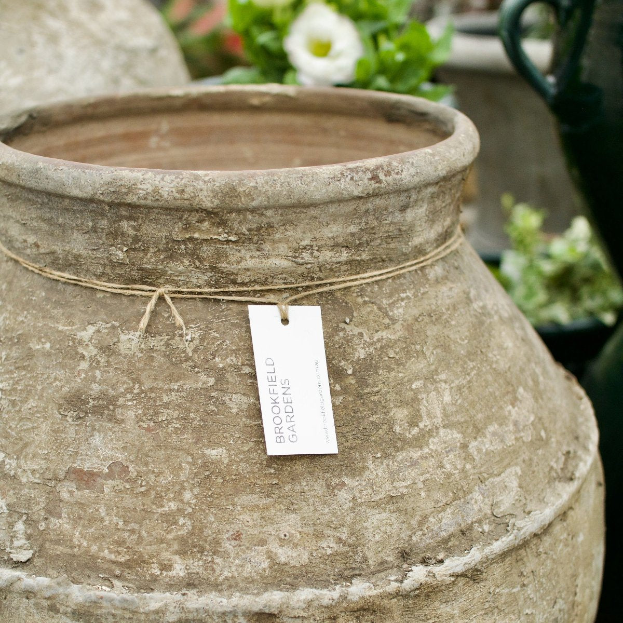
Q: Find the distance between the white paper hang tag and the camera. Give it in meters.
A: approximately 0.695 m
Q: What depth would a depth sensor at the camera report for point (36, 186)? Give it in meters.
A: approximately 0.696 m
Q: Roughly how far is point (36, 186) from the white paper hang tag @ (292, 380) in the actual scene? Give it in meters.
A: approximately 0.187 m
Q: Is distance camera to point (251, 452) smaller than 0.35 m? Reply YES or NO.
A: NO
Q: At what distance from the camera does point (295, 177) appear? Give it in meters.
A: approximately 0.678 m
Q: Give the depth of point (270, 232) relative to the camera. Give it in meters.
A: approximately 0.689 m
